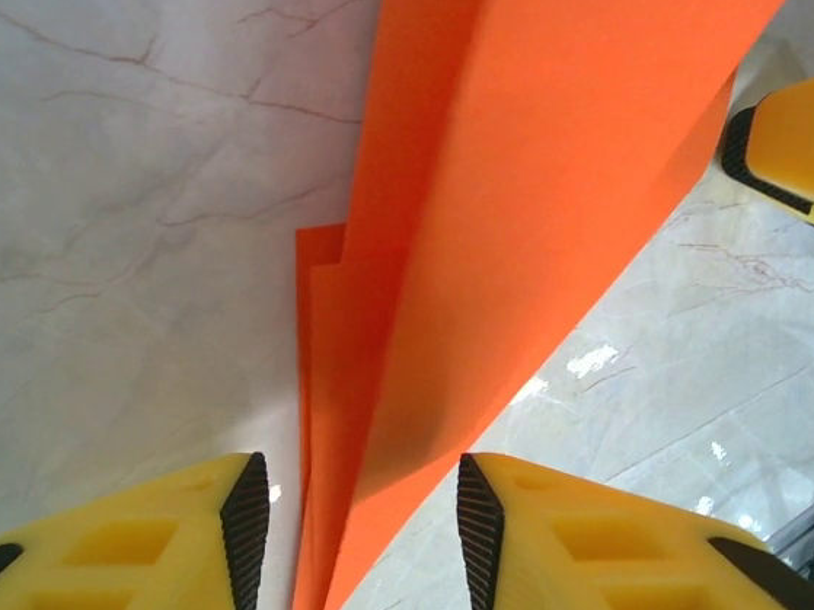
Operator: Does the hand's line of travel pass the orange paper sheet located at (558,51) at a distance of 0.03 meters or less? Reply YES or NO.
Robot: NO
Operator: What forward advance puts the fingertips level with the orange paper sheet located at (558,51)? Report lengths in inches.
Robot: That'd be 1.0 inches.
